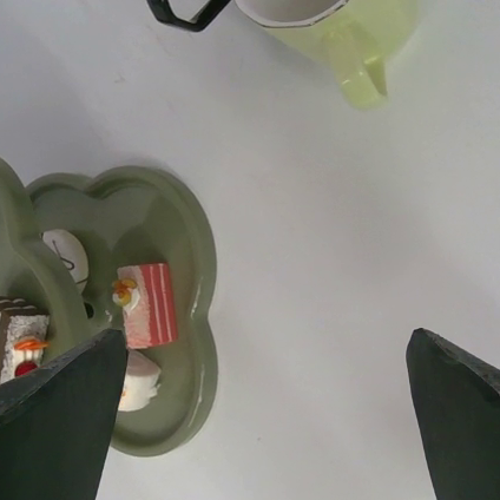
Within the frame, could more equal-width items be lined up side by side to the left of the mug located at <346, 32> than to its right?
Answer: yes
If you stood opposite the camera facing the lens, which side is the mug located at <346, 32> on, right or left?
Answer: left
